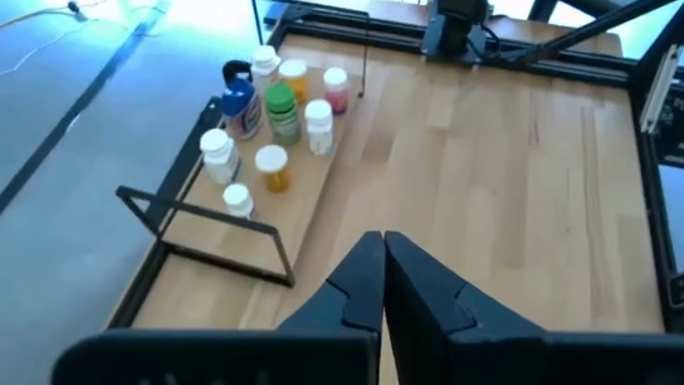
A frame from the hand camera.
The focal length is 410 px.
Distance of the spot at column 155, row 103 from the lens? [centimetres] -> 188.3 centimetres
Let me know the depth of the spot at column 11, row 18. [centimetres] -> 229.3 centimetres
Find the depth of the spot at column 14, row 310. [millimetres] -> 1360 millimetres
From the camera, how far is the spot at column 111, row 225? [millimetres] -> 1528 millimetres
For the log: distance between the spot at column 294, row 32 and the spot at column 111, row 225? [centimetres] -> 110.6 centimetres
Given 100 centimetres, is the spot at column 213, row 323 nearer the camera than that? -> yes
